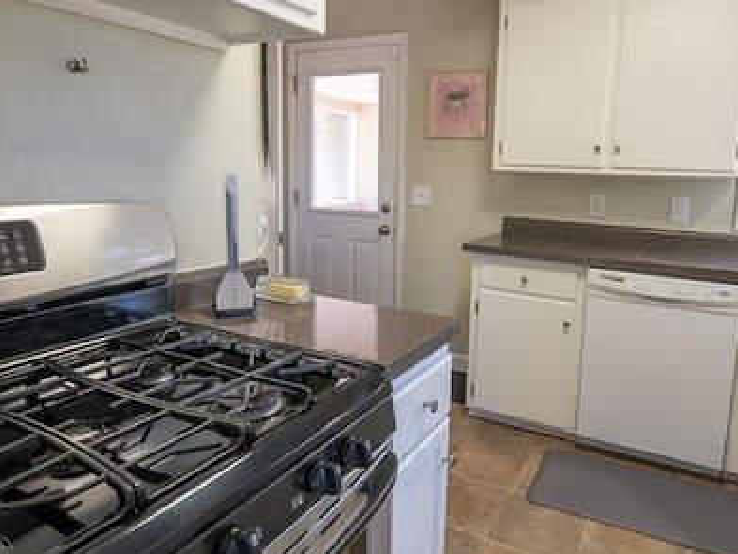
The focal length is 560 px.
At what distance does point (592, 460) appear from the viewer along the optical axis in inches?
91.8

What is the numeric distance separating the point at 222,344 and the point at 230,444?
0.41 metres

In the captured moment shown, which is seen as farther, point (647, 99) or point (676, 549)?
point (647, 99)

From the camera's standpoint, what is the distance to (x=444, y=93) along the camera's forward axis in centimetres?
305

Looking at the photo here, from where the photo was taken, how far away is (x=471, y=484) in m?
2.22

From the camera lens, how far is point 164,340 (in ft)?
3.84

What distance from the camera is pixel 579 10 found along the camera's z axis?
231 centimetres

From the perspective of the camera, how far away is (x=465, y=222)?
3.12m

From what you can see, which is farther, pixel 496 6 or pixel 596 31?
pixel 496 6

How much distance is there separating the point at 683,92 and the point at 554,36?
62 cm

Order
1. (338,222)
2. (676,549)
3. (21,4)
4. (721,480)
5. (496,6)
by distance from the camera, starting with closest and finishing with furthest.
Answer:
(21,4), (676,549), (721,480), (496,6), (338,222)

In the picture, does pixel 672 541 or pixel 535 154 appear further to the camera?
pixel 535 154

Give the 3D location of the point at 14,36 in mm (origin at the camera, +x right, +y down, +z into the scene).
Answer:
(-632, -436, 1076)

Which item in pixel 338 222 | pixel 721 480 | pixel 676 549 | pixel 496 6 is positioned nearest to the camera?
pixel 676 549

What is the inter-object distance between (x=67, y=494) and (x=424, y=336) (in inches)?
27.4

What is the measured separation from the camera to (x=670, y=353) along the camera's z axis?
213 cm

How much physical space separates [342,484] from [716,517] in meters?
1.80

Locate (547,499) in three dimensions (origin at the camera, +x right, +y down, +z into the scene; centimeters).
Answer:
(69, 85, 209)

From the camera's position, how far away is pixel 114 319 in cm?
122

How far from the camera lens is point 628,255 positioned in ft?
7.49

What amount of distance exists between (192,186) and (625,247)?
1984 millimetres

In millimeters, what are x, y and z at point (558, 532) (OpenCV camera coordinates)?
(672, 893, 1920)

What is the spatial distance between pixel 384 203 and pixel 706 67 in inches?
73.7
